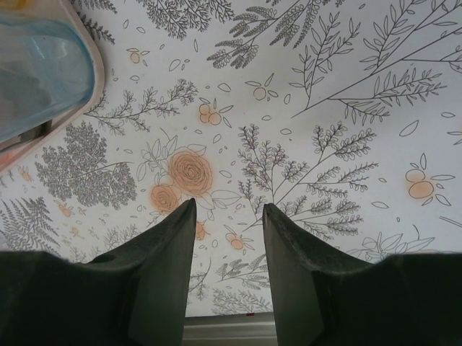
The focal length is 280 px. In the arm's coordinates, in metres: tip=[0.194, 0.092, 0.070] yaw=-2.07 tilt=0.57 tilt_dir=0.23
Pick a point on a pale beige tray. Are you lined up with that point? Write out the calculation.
Pale beige tray: pixel (58, 10)
Spot straight below the gripper: (263, 164)
Error right in the image: about -0.151 m
Error up in the image: about 0.098 m
Image right, in the arm's axes = (cos(yaw), sin(yaw)) = (cos(-2.07), sin(-2.07)) = (-0.479, -0.878)
Image up, in the arm's axes = (-sin(yaw), cos(yaw)) = (0.878, -0.479)
Move = error right * image right + error up * image up = -0.151 * (-0.479, -0.878) + 0.098 * (0.878, -0.479) = (0.158, 0.086) m
Goal = tip + move = (0.194, 0.092) + (0.158, 0.086) = (0.352, 0.178) m
Length of the move = sqrt(0.158^2 + 0.086^2) = 0.180 m
Lined up (within 0.02 m)? 0.180 >= 0.02, so no
